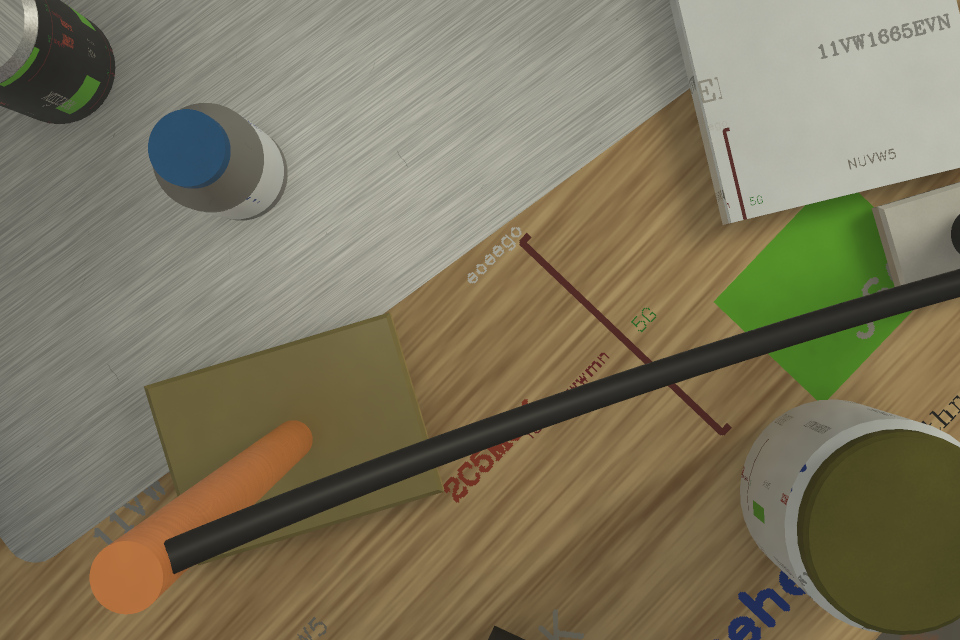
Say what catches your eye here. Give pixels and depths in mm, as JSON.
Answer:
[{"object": "bottle", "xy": [217, 162], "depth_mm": 587}]

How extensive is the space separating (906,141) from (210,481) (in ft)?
1.250

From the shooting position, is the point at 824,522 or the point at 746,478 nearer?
the point at 824,522

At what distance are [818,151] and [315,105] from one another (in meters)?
0.237

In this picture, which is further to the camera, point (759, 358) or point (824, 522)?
point (759, 358)

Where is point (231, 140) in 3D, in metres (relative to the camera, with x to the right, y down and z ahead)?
(-0.099, -0.072, 0.607)

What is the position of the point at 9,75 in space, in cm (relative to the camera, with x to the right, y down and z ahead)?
(-18.3, -9.5, 59.0)

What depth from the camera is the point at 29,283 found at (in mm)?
722

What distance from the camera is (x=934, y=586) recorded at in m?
0.595

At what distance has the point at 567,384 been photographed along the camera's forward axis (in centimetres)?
72.4

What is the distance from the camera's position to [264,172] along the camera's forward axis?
646 mm

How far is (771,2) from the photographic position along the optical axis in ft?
2.299

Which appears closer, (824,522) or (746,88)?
(824,522)

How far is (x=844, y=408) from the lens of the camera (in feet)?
2.197

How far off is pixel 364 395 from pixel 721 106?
0.700ft

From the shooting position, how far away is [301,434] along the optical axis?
679mm

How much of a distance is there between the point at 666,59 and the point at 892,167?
0.117 meters

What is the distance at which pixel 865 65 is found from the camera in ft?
2.301
